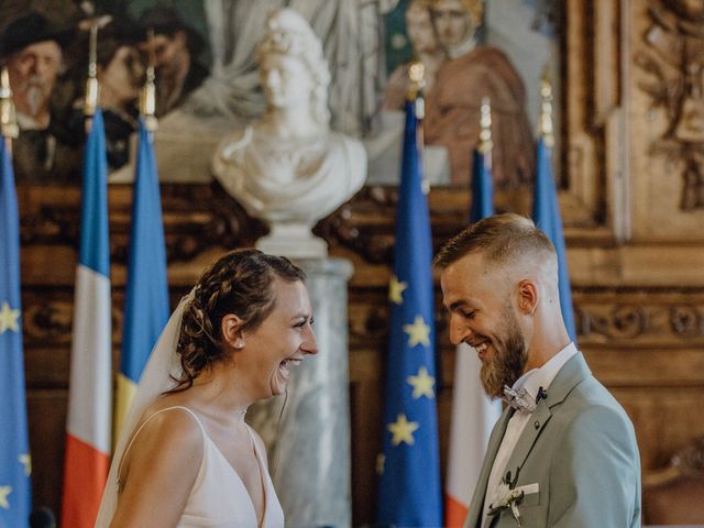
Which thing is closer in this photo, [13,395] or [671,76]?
[13,395]

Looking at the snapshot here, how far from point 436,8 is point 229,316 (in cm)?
466

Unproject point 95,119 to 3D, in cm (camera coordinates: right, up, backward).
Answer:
(-137, 77, -630)

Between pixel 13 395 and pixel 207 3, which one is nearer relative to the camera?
pixel 13 395

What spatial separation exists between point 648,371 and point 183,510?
4728mm

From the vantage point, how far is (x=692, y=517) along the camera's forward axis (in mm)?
6773

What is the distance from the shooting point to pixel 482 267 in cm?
282

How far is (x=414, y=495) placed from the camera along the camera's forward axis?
6.19 m

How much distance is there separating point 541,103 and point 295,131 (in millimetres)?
1722

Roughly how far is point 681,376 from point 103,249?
3418mm

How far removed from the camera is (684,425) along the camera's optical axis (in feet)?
22.8

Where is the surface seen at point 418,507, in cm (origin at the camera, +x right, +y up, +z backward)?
(35, -128, -619)

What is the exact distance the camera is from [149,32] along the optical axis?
7.09m

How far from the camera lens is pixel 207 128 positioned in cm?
707

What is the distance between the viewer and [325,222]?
686 centimetres

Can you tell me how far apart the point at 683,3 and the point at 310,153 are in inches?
102

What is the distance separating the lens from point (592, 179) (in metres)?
7.13

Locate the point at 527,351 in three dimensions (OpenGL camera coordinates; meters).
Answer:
(0.42, -0.21, -2.83)

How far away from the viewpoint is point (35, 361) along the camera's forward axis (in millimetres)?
6789

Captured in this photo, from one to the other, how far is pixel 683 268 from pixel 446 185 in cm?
149

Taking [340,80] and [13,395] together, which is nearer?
[13,395]
